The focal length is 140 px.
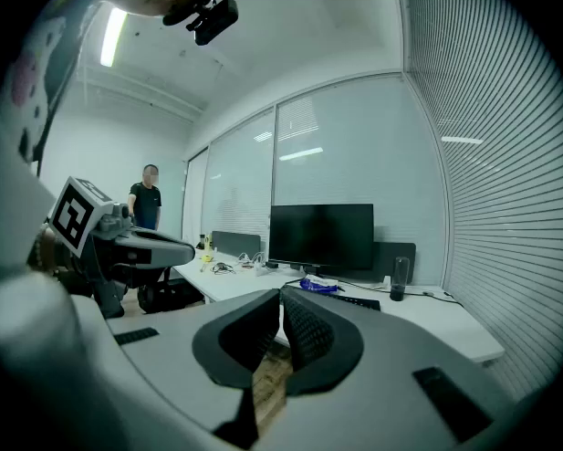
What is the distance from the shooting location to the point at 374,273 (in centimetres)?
70.7

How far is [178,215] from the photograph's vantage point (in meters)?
2.628

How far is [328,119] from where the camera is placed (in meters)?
0.948

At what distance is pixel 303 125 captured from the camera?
1.083 meters

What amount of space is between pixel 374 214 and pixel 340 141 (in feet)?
1.951

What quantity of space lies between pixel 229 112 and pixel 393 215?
2.661m

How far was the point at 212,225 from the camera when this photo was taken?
5.883ft

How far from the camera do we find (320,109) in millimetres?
984

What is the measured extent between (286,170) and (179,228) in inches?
109.01

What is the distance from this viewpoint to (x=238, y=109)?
1.708 metres

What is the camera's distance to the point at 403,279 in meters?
0.473

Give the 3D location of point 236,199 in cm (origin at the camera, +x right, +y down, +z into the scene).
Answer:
(-50.8, -29.5, 151.3)

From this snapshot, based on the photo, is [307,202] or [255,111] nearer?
[307,202]

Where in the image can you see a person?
(145, 203)

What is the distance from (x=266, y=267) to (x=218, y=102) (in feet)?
11.109

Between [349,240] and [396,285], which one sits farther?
[349,240]

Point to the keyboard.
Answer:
(358, 302)

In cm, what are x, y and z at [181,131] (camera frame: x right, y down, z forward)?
(-252.1, -232.8, 260.2)

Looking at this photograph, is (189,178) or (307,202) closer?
(307,202)
